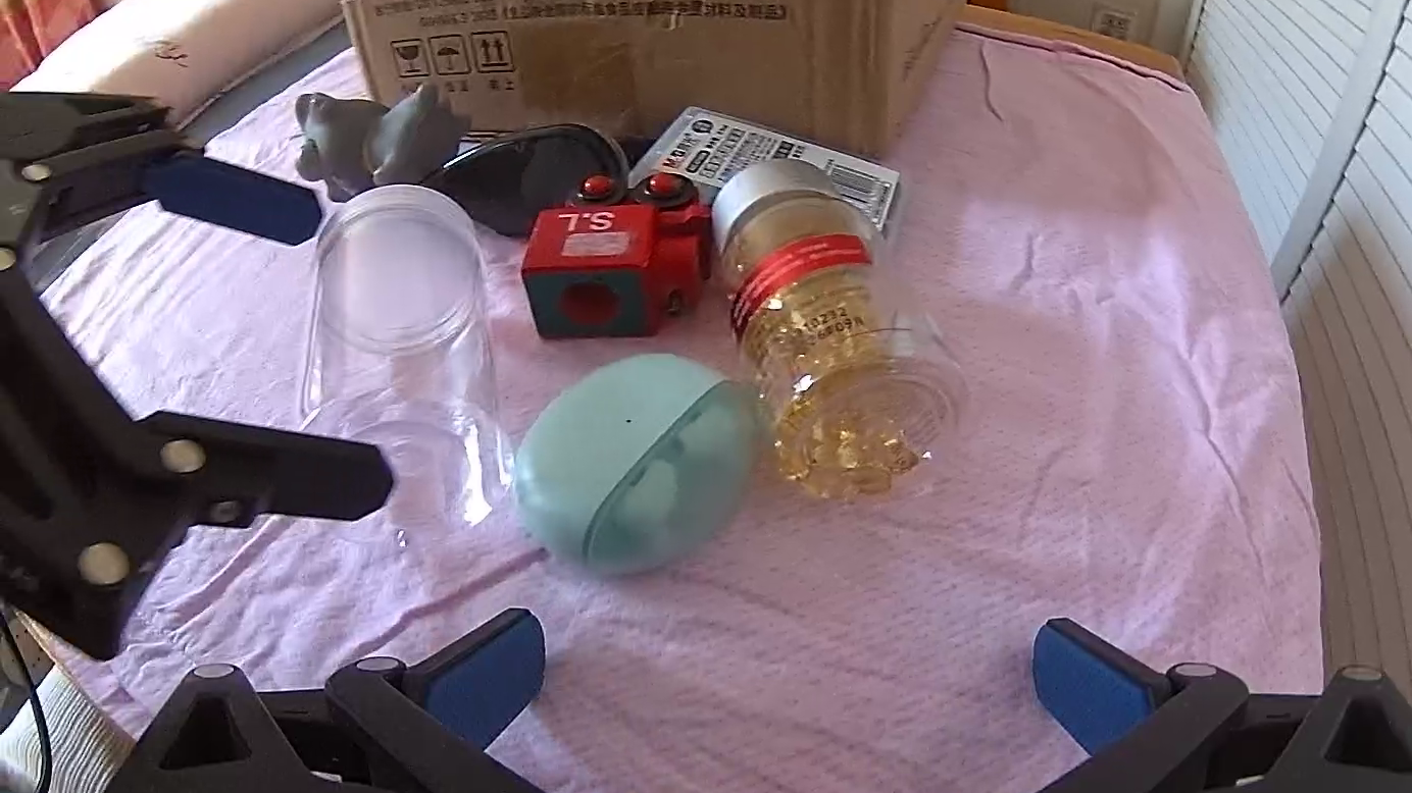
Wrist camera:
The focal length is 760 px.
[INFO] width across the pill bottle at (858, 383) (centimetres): 4
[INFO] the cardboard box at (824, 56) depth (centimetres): 24
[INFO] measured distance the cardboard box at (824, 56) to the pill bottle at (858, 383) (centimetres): 15
